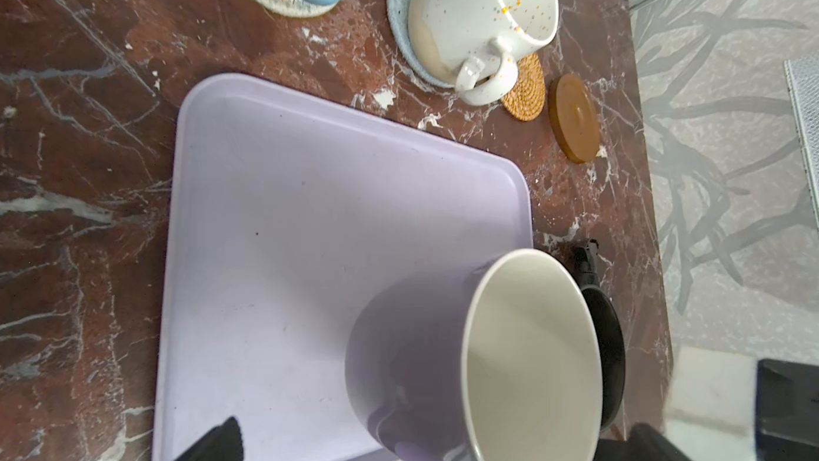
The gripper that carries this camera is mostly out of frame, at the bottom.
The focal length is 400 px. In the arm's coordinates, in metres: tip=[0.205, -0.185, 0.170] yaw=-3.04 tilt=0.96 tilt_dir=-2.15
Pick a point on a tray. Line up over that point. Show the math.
Tray: at (297, 212)
Going straight down, the gripper lands at: (222, 380)
Gap right in the image ≈ 0.033 m
Gap up in the image ≈ 0.090 m
Image right, in the arm's axes = (cos(yaw), sin(yaw)) = (cos(-3.04), sin(-3.04)) = (-0.995, -0.101)
Image up, in the arm's axes = (-sin(yaw), cos(yaw)) = (0.101, -0.995)
Move = gap right × image right + gap up × image up = 0.033 × (-0.995, -0.101) + 0.090 × (0.101, -0.995) = (-0.024, -0.093) m
Target = tip + move = (0.205, -0.185) + (-0.024, -0.093) = (0.181, -0.278) m
Distance to move = √((-0.024)² + (-0.093)²) = 0.096 m
Lined up to begin with (within 0.02 m)? 0.096 ≥ 0.02, so no
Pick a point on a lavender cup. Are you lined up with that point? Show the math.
Lavender cup: at (413, 360)
Going straight down, the gripper lands at: (222, 380)
Gap right in the image ≈ 0.029 m
Gap up in the image ≈ 0.015 m
Image right, in the arm's axes = (cos(yaw), sin(yaw)) = (cos(-3.04), sin(-3.04)) = (-0.995, -0.101)
Image up, in the arm's axes = (-sin(yaw), cos(yaw)) = (0.101, -0.995)
Move = gap right × image right + gap up × image up = 0.029 × (-0.995, -0.101) + 0.015 × (0.101, -0.995) = (-0.027, -0.018) m
Target = tip + move = (0.205, -0.185) + (-0.027, -0.018) = (0.178, -0.203) m
Distance to move = √((-0.027)² + (-0.018)²) = 0.032 m
Lined up (within 0.02 m)? 0.032 ≥ 0.02, so no
